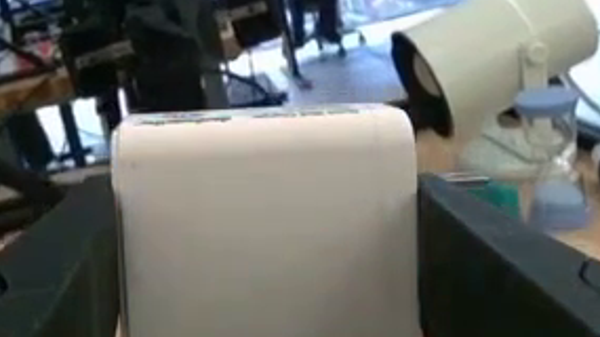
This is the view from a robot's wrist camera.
What's the depth of the white block at column 264, row 234 in this frame? Use inches. The white block at column 264, row 234 sits about 4.0 inches away.
What's the depth of the spot at column 116, row 291 in this frame? Use inches. The spot at column 116, row 291 sits about 3.8 inches away.
What's the depth of the spot at column 422, row 34 in this frame? Use inches. The spot at column 422, row 34 sits about 23.7 inches away.
What's the depth of the spot at column 264, row 279 in this frame? Use inches. The spot at column 264, row 279 sits about 4.0 inches away.
What's the depth of the spot at column 253, row 220 in this frame? Use inches. The spot at column 253, row 220 sits about 4.0 inches away.
